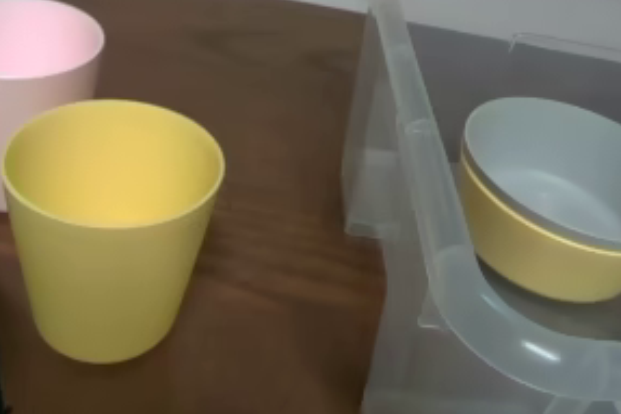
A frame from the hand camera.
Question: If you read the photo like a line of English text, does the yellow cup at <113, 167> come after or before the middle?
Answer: before

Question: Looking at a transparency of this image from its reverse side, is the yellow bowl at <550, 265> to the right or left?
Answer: left

